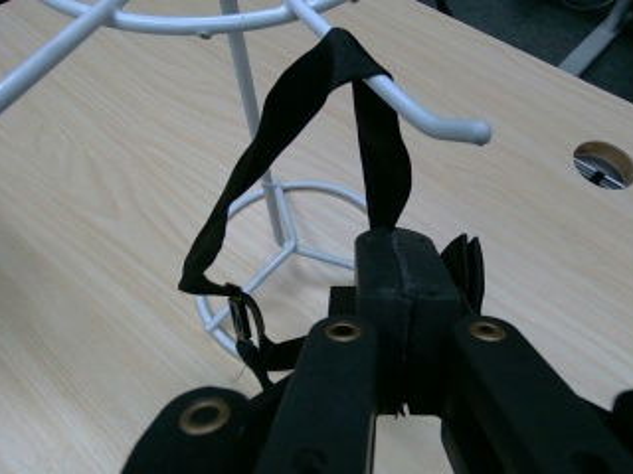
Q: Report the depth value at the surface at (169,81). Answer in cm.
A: 38.9
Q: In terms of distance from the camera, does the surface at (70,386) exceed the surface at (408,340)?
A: Yes
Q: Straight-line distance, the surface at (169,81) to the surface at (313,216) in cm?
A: 19.3
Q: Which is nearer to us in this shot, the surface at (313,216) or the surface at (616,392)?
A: surface at (616,392)
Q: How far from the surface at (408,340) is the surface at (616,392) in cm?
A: 23.6
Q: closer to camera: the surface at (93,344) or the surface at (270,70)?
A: surface at (93,344)
